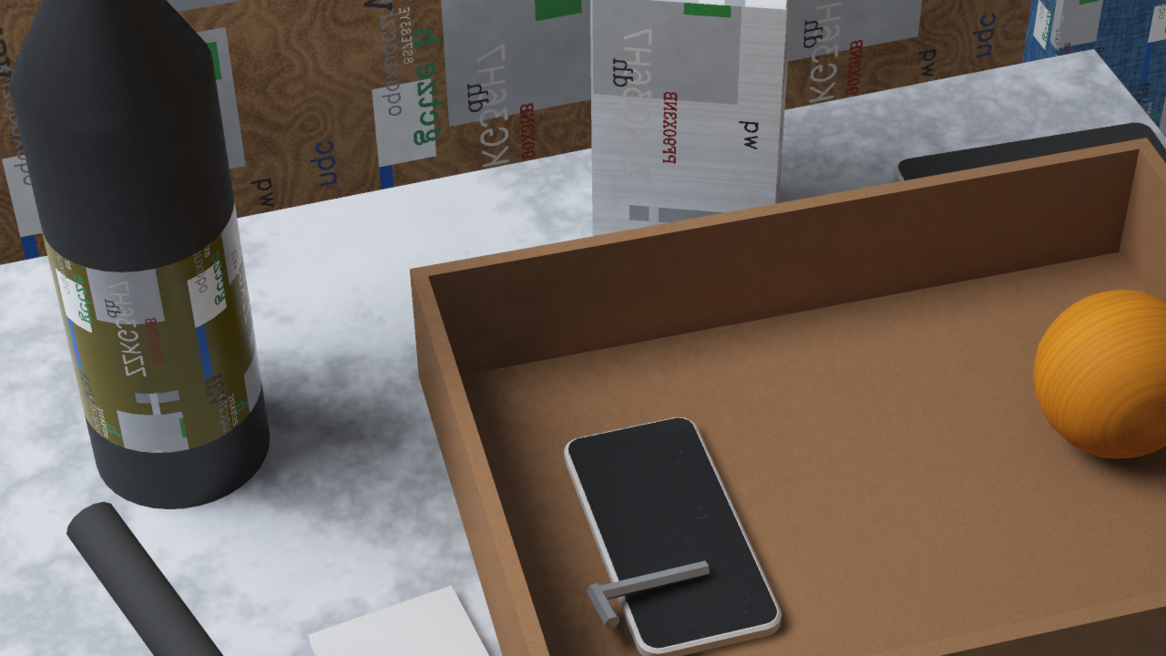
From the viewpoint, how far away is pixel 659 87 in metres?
1.16

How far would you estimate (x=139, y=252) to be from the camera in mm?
979

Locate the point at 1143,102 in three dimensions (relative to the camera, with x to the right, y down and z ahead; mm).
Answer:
(601, -242, 2371)

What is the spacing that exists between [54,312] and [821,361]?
414mm

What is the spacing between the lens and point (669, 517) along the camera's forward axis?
3.502 ft

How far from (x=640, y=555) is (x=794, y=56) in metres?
0.49

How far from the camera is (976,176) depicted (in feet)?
3.79

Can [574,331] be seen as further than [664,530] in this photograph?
Yes

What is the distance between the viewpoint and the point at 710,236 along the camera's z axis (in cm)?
113.4

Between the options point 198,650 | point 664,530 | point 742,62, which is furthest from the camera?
point 742,62

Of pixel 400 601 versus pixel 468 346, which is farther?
pixel 468 346

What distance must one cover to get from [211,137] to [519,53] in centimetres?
42.3

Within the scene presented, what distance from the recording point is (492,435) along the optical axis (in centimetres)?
112.1

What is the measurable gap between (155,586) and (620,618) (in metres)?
0.25

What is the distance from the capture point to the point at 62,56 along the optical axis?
0.93 metres

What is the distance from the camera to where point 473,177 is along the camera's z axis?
4.200 ft

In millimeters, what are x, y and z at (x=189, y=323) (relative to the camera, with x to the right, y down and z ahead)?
(-181, -2, 1016)
